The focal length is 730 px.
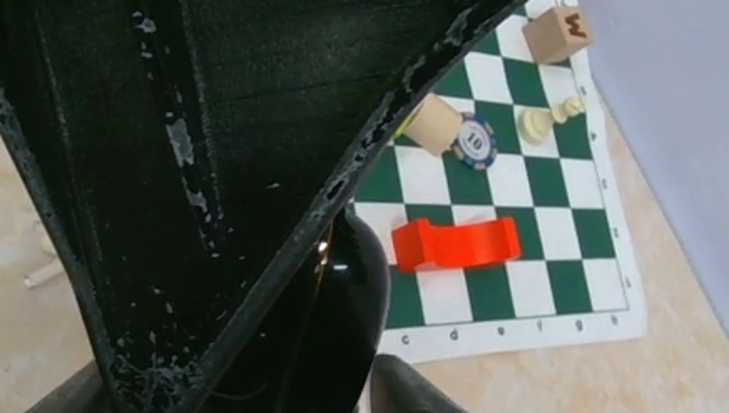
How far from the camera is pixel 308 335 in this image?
117 millimetres

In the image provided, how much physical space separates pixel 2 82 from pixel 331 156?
43 millimetres

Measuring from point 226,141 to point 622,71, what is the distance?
57.4 centimetres

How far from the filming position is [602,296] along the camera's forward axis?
523 mm

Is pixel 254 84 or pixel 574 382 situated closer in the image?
pixel 254 84

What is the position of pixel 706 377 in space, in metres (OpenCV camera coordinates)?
(0.252, 0.128, 0.565)

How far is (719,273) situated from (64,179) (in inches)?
24.09

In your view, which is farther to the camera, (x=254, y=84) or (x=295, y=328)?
(x=295, y=328)

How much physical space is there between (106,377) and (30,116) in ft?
0.143

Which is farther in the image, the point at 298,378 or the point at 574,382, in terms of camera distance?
the point at 574,382

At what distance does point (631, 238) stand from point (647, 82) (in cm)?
12.9

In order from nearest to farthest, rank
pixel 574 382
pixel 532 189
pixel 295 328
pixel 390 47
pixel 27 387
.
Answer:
pixel 390 47 → pixel 295 328 → pixel 27 387 → pixel 574 382 → pixel 532 189

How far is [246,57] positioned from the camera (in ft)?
0.301

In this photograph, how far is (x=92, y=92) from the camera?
93mm

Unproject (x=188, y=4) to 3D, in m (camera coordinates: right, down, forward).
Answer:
(-0.022, -0.025, 0.090)

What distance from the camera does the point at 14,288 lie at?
0.298m

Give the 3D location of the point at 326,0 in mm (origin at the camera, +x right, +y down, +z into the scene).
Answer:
(-5, -24, 89)

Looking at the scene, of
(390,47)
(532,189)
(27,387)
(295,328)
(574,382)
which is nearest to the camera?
(390,47)

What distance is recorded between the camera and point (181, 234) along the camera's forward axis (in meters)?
0.100

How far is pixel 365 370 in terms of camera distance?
124mm

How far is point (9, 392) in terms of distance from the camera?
0.284 m

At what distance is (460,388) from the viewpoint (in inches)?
16.78
